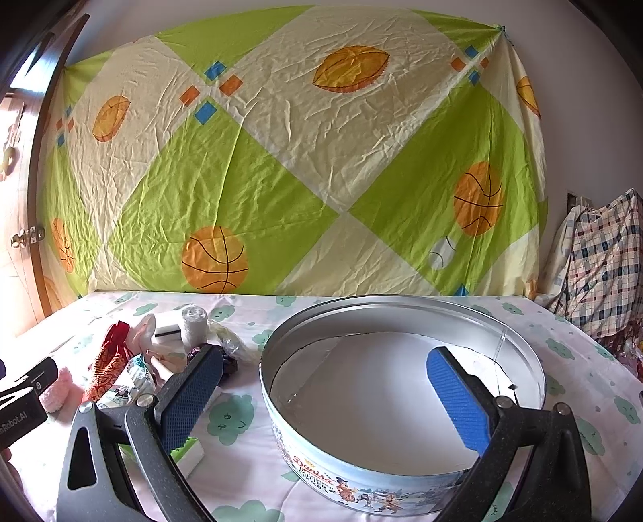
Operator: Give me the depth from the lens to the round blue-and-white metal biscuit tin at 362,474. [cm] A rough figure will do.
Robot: 9 cm
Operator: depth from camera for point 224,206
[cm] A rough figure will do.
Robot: 41 cm
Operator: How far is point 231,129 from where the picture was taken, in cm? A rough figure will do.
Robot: 37 cm
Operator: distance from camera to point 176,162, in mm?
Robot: 380 mm
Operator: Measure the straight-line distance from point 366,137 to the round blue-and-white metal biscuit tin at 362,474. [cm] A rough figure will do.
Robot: 46 cm
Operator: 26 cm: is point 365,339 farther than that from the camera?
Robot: Yes
